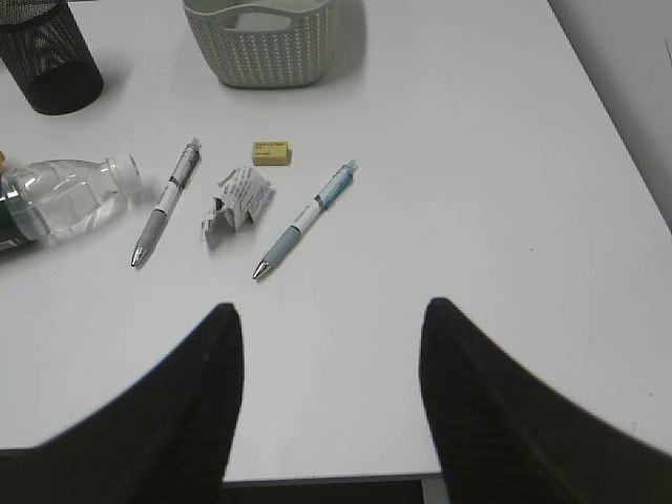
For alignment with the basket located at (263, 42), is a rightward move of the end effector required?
no
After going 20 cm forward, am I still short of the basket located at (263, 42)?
yes
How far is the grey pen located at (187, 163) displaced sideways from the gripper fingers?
12.5 cm left
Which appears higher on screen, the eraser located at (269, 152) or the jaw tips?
the eraser located at (269, 152)
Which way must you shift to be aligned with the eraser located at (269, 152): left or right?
left
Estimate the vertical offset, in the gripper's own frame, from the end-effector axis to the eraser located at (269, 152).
5.5 cm down
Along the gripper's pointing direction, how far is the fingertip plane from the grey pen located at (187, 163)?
35.5 cm
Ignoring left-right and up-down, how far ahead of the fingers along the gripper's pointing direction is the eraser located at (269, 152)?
35.9 cm
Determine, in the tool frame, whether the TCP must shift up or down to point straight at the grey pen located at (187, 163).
down
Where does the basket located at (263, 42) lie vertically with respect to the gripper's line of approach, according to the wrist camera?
3.5 cm up
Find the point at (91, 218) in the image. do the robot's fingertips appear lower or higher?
lower
